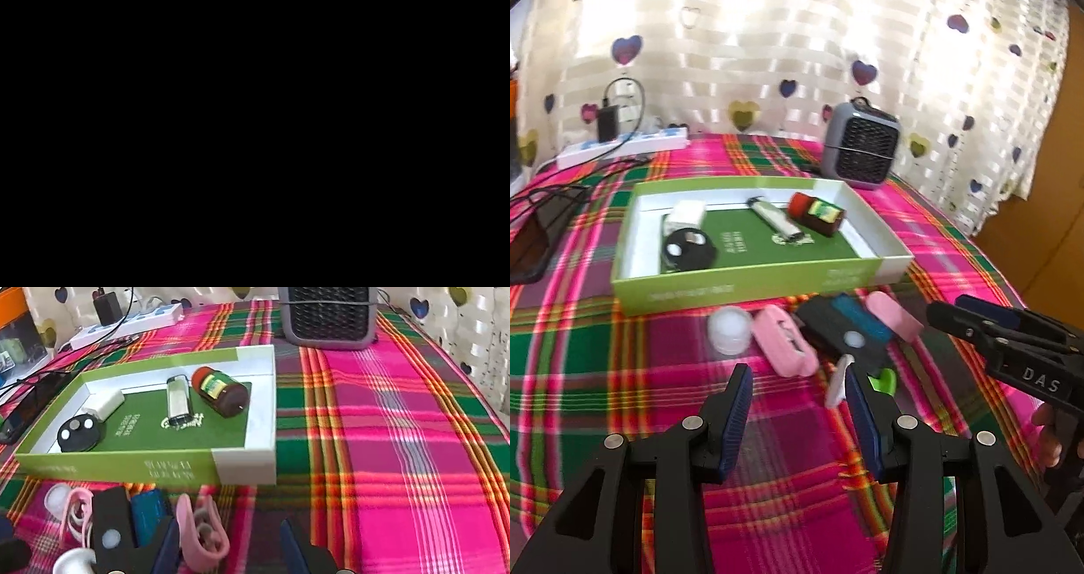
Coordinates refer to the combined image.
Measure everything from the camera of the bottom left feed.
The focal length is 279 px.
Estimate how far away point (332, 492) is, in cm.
17.1
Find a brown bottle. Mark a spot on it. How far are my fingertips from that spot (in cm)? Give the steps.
Where the fingertips would meet: at (230, 530), depth ≈ 12.9 cm
Brown bottle: at (222, 390), depth ≈ 22.2 cm
Forward = object depth - fingertip depth = 22.2 - 12.9 = 9.3 cm
Right of the fingertips ≈ -0.5 cm
Down from the fingertips ≈ -8.7 cm
Total distance = sqrt(forward^2 + right^2 + down^2) = sqrt(9.3^2 + (-0.5)^2 + (-8.7)^2) = 12.7 cm
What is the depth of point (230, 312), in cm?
47.7
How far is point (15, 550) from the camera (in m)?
0.110
